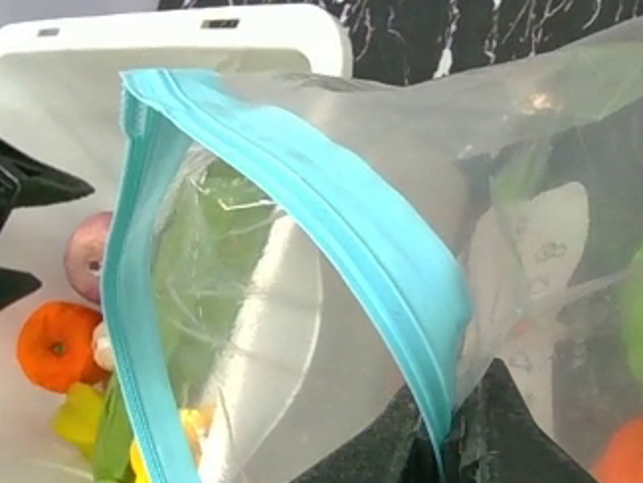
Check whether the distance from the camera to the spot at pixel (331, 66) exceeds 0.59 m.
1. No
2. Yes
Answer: 1.
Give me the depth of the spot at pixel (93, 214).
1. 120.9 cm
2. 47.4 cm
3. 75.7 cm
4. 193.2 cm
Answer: 3.
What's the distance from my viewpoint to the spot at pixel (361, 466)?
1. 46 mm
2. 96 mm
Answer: 2.
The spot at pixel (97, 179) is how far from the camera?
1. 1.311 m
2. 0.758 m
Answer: 2.
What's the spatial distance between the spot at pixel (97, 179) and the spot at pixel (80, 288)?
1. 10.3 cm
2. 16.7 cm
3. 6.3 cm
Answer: 1.
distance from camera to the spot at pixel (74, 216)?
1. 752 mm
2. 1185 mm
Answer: 1.
